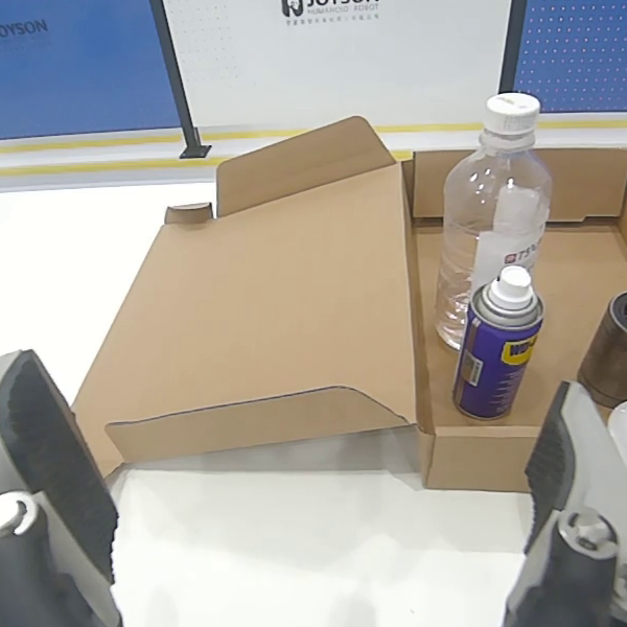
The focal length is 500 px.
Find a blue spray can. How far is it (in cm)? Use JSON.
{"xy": [505, 315], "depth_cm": 28.8}
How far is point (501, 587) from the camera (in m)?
0.285
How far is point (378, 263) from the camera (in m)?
0.389
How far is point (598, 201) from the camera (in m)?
0.474
